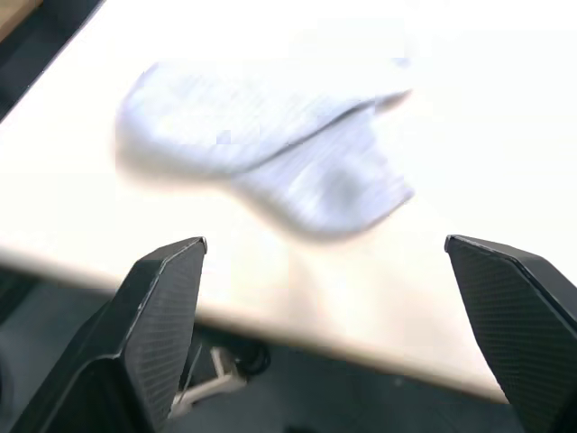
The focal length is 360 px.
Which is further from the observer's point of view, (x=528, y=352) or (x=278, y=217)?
(x=278, y=217)

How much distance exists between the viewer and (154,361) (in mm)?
65

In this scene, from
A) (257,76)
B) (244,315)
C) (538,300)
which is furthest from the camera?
(257,76)

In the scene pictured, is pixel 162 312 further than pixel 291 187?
No

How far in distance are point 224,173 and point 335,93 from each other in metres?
0.084

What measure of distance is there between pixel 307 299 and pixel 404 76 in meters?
0.152

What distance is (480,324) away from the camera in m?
0.085

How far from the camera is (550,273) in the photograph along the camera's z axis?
0.068m

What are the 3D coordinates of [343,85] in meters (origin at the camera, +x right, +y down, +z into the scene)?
(0.034, -0.080, 0.218)

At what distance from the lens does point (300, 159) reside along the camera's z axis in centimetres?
19.1

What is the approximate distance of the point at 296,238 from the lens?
6.77 inches

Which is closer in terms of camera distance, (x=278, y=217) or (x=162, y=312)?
(x=162, y=312)

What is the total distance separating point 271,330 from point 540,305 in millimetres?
115

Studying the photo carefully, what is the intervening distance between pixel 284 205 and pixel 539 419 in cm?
13.2

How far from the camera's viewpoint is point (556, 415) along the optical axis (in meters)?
0.063

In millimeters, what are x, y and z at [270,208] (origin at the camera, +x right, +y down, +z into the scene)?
(-9, -3, 180)

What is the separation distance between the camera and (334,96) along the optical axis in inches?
8.39

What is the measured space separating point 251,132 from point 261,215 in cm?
5.2

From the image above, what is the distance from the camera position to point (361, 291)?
0.509 feet

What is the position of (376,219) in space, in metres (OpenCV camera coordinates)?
(0.042, 0.002, 0.169)

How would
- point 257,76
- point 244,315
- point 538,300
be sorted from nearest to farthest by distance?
point 538,300 < point 244,315 < point 257,76

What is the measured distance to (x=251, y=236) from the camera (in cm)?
17.7

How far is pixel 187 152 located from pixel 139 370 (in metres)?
0.155
